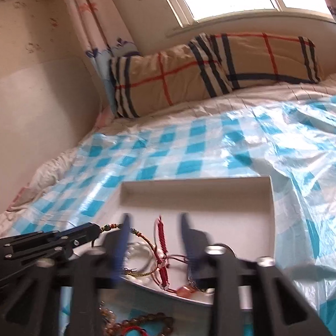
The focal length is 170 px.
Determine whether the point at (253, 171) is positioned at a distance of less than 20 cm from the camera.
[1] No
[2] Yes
1

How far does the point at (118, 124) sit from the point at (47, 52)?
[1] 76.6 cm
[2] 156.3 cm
1

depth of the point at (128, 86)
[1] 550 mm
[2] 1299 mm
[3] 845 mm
3

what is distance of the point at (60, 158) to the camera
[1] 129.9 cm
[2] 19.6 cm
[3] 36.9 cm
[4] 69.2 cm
4

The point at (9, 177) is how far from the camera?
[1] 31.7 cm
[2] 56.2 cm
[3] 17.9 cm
2

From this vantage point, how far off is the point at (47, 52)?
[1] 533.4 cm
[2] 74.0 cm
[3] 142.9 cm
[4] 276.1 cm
2

